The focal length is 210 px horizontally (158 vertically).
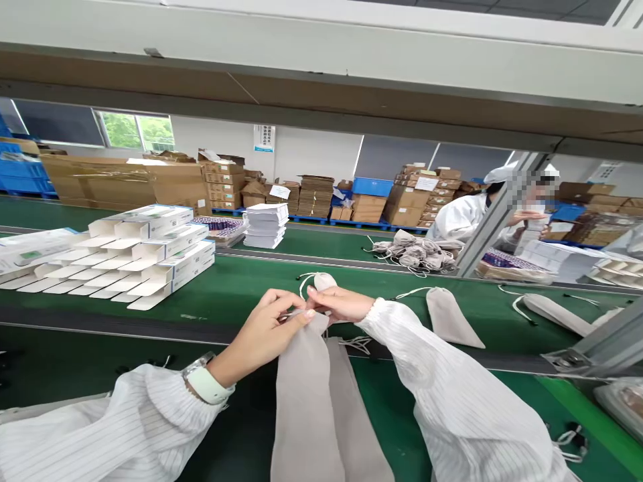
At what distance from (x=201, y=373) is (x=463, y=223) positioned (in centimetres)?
117.7

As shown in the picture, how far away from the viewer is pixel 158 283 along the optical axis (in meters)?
0.41

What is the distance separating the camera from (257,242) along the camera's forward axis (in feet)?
2.29

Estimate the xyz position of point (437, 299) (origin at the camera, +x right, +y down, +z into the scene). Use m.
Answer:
(0.271, 0.181, 0.494)

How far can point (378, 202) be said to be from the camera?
3.25 metres

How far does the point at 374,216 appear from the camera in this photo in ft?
11.01

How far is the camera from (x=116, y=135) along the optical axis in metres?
6.80

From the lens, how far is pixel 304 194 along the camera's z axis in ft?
10.45

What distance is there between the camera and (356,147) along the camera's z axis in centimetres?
400.8

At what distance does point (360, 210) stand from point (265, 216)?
2.89 meters

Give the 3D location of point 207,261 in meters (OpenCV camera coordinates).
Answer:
(-0.305, 0.072, 0.541)

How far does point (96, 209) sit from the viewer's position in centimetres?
98.4

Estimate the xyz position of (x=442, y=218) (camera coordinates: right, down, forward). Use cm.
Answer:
(61.8, -15.4, 109.1)

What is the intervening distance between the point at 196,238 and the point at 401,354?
1.697 ft

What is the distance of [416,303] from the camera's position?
51.5 cm
